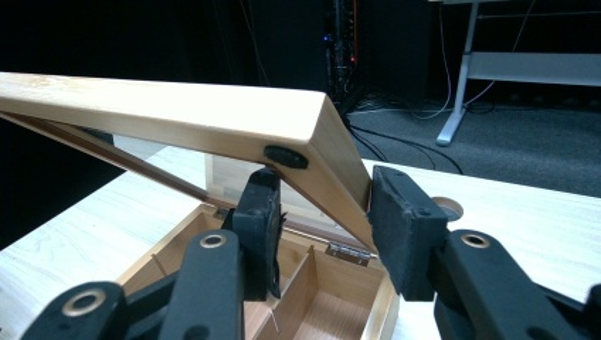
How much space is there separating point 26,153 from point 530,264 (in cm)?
122.6

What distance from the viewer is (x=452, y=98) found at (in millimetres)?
2110

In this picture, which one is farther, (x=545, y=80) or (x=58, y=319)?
(x=545, y=80)

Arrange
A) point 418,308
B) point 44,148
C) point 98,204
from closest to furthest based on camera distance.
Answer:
point 418,308 < point 98,204 < point 44,148

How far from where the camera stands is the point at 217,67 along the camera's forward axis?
5.280 feet

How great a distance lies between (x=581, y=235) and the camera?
34.8cm

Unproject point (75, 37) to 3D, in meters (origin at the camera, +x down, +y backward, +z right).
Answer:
(-0.462, -1.056, -0.773)

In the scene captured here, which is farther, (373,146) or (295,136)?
(373,146)

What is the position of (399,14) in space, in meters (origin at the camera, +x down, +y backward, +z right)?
(-0.975, -1.910, 0.623)

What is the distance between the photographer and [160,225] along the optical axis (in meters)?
0.448

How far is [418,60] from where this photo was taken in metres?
1.982

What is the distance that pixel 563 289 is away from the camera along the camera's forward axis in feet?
0.984

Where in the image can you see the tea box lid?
[176, 112]

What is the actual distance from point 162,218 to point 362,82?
6.869ft

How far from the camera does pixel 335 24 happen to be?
1.939m

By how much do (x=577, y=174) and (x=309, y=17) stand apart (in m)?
1.453

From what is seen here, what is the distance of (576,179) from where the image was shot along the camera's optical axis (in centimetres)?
138.2

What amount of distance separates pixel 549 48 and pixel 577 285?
5.972 feet
